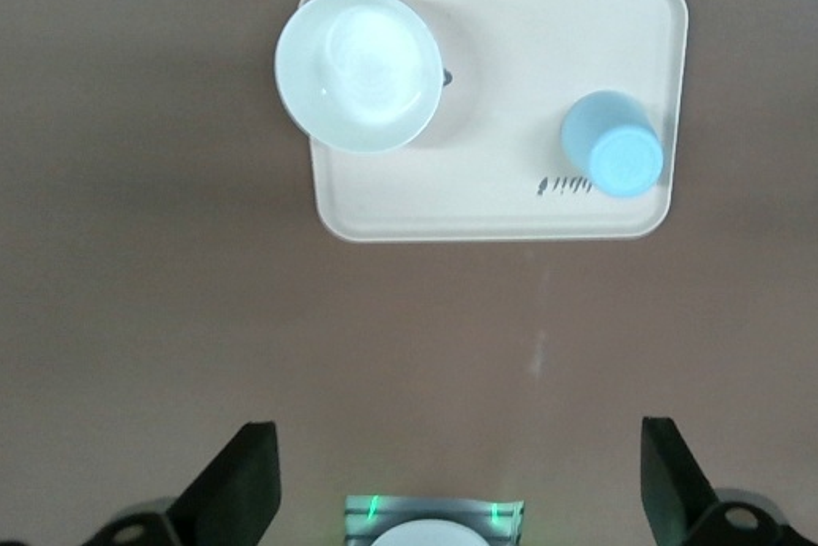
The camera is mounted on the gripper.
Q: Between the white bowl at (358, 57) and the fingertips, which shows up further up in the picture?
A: the white bowl at (358, 57)
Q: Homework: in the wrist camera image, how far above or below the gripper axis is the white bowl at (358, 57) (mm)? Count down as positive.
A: -143
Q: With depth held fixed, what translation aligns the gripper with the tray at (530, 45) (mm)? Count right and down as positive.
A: 33, -156
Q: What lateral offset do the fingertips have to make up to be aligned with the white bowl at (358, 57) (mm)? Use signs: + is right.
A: -100
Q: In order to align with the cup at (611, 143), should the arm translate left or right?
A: right
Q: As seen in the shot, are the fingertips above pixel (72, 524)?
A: yes
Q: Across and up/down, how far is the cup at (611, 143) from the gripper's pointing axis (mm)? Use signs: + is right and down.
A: 88, -77
